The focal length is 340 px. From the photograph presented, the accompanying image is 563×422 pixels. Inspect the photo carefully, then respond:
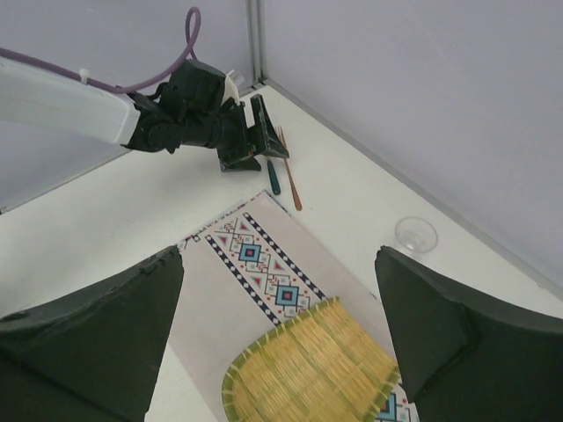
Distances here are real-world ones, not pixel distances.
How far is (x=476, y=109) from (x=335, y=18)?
0.980 feet

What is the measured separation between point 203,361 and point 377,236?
0.340 meters

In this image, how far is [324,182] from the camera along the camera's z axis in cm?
66.2

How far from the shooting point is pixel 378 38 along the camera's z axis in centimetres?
56.9

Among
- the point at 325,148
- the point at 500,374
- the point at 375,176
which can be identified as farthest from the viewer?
the point at 325,148

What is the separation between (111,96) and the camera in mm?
389

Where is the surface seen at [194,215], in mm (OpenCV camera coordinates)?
(-158, 4, 614)

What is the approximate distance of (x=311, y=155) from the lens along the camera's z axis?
705mm

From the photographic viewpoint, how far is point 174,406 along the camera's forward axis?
1.433 feet

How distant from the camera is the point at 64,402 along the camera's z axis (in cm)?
7.0

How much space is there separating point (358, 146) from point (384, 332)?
1.283 feet

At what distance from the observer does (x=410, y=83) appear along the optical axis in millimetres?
567

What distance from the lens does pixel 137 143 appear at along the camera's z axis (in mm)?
442

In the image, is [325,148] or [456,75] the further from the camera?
[325,148]

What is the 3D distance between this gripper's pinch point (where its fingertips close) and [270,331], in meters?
0.341

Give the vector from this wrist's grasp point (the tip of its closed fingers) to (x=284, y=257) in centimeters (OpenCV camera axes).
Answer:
(0.4, 5.4, 41.6)

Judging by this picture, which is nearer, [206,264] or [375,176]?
[206,264]

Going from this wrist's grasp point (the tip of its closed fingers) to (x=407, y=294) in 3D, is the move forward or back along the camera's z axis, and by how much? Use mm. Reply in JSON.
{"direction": "back", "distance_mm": 36}

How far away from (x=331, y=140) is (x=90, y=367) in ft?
2.292

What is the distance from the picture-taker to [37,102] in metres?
0.332

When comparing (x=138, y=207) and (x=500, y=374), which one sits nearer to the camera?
(x=500, y=374)

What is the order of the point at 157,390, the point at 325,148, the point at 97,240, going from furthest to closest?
the point at 325,148
the point at 97,240
the point at 157,390

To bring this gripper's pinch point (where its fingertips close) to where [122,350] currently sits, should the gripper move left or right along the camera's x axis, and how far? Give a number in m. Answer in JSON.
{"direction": "left", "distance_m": 0.042}

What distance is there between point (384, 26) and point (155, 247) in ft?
1.719

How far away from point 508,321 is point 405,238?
1.527 feet

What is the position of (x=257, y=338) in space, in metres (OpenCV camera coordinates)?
(-0.036, 0.179, 0.486)

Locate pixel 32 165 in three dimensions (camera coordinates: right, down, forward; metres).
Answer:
(-0.499, -0.095, 0.676)
